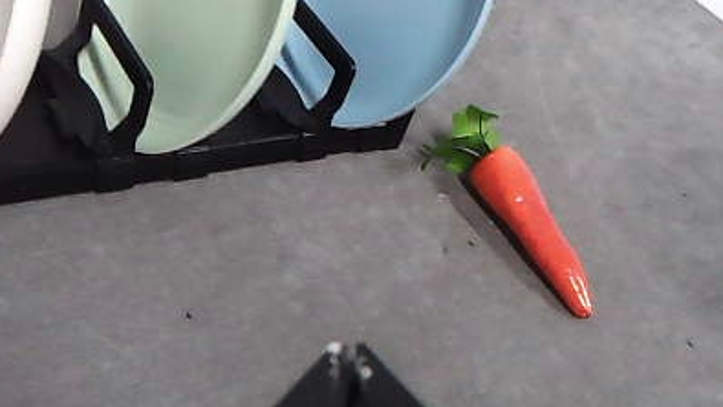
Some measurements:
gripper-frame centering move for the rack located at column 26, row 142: 20.0 cm to the left and 7.3 cm down.
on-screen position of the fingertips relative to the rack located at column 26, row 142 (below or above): Below.
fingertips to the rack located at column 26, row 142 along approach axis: 38.5 cm.
